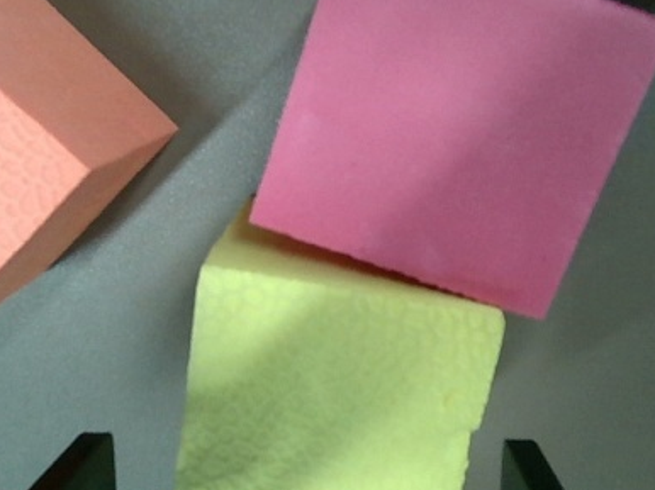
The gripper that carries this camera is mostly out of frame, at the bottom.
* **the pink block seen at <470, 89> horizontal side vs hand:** Right.
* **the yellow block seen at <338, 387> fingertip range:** 48 mm.
